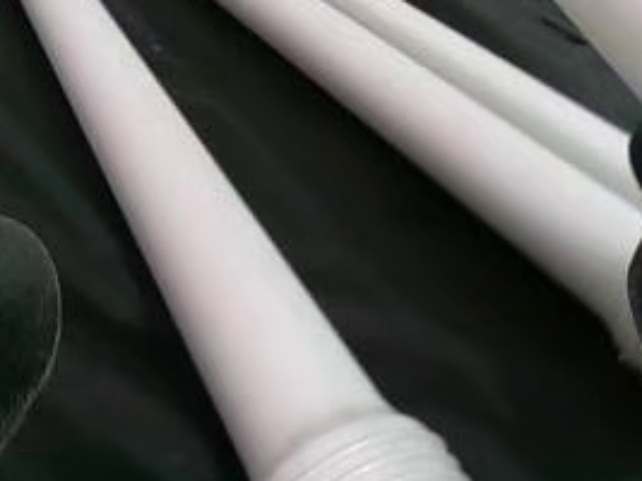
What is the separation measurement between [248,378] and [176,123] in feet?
0.383

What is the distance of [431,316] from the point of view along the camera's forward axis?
34.4 cm

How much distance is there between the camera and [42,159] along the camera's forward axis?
35.2cm

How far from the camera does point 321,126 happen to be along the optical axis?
428 millimetres

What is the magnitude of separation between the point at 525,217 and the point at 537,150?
0.028 metres

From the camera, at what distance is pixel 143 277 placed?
32.1 cm

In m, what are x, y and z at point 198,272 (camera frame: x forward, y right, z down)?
(0.270, -0.034, 0.009)

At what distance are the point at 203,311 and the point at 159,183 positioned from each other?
0.181 feet

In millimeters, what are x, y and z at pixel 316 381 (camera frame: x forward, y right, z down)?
(237, -1, 33)

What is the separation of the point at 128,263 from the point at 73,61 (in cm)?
8.9

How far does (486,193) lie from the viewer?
33.5 centimetres

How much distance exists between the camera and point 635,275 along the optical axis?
0.108 metres

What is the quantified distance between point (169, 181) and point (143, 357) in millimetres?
54

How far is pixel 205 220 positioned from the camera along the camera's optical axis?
11.16 inches

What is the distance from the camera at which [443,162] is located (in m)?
0.351

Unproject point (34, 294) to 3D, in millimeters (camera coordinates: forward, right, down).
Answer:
(91, -27, 5)

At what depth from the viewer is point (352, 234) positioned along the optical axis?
1.224ft
